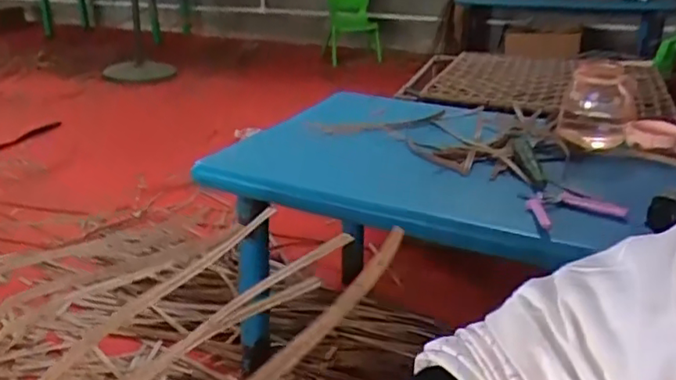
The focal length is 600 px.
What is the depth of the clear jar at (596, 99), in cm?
96.9
